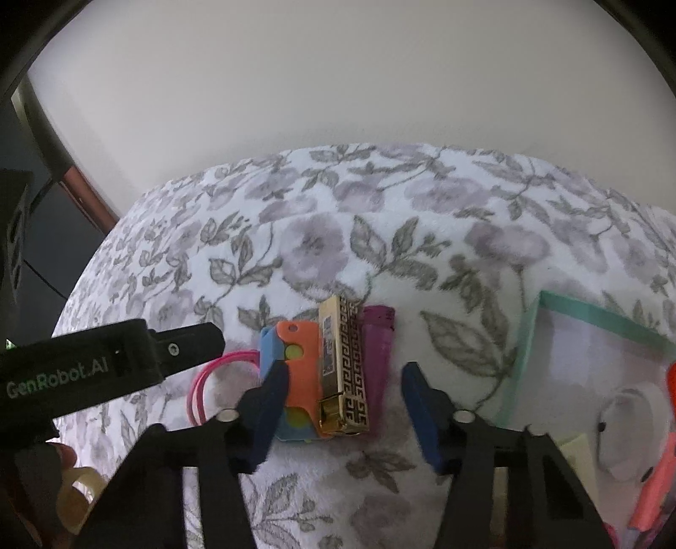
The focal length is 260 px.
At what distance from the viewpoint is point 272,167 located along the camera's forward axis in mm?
329

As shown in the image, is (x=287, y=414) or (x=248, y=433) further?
(x=287, y=414)

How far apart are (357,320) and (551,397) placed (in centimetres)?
13.1

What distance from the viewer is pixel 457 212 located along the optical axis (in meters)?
0.195

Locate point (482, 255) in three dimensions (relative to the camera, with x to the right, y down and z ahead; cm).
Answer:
(10.1, -3.0, 16.7)

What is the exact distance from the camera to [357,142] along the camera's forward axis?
0.316m

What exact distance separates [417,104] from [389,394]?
1.036ft

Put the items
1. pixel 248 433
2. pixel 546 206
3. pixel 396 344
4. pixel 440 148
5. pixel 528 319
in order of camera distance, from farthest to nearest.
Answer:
pixel 440 148 > pixel 546 206 > pixel 396 344 > pixel 528 319 > pixel 248 433

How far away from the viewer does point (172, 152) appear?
455 millimetres

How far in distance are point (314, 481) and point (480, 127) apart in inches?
14.77

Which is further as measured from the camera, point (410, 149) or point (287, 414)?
point (410, 149)

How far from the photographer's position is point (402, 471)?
0.370 feet

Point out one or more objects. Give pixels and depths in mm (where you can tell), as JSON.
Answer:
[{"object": "gold patterned lighter", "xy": [347, 368], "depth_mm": 128}, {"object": "blue-and-orange block", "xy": [296, 359], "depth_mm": 139}, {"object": "purple lighter", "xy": [378, 351], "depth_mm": 147}, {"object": "pink band", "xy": [199, 383]}, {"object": "floral blanket", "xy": [380, 237], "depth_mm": 197}, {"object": "mint-green tray", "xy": [528, 351], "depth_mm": 98}]

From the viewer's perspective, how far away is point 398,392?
0.138m

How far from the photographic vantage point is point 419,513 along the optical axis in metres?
0.097

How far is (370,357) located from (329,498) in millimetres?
87

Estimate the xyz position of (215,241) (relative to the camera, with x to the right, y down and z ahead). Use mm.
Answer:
(-145, -64, 267)

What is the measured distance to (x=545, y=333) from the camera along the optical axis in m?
0.124
